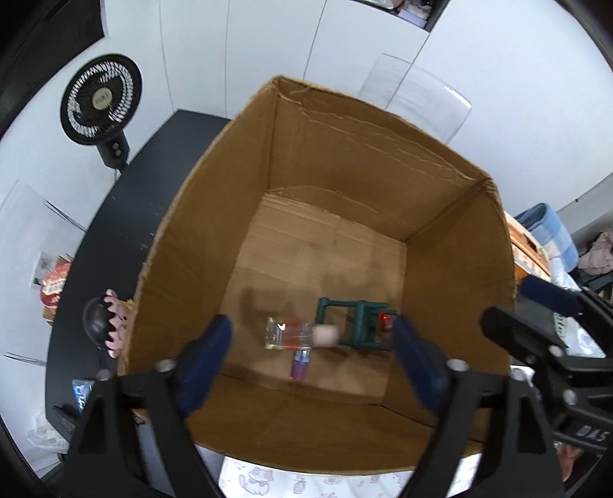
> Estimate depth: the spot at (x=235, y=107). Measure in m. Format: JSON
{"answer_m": 1.127}
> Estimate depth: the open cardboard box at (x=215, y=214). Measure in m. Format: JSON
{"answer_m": 0.187}
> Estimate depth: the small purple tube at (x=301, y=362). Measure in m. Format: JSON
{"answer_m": 0.284}
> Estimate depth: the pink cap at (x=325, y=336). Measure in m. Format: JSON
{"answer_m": 0.278}
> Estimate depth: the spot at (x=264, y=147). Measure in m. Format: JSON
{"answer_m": 0.252}
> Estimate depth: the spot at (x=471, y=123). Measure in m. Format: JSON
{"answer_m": 0.832}
